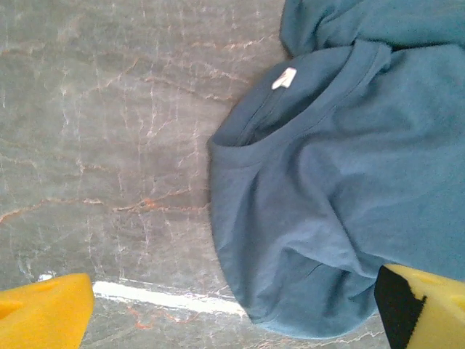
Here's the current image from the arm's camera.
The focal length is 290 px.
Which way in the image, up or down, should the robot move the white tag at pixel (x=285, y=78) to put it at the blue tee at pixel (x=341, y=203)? down
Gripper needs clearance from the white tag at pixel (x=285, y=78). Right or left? left
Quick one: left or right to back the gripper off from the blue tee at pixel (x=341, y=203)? left
